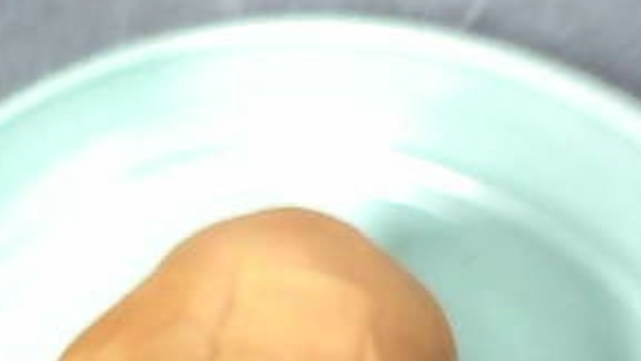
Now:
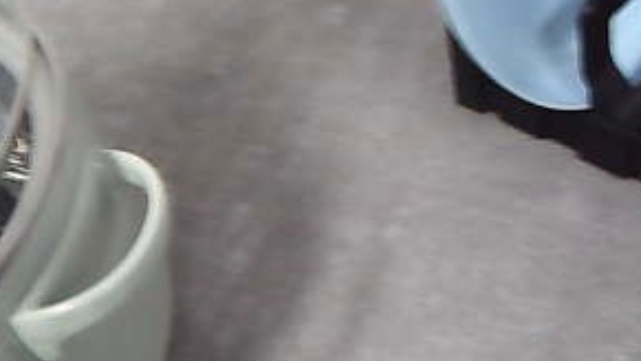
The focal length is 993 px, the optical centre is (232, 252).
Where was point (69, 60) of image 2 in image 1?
out of view
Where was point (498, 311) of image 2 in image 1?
out of view
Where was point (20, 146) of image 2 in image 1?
out of view
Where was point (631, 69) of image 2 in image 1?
out of view
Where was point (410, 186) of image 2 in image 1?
out of view
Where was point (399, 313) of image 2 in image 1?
out of view
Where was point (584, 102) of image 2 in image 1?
out of view
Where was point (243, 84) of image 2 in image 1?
out of view
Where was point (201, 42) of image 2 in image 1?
out of view
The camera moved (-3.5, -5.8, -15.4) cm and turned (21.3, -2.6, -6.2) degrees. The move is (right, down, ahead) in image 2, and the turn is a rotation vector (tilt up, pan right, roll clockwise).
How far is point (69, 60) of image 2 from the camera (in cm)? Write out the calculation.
In image 1: out of view, so can't triangulate
Depth ≈ 58.7 cm
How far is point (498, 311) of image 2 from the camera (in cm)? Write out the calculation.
In image 1: out of view, so can't triangulate
Depth ≈ 40.2 cm
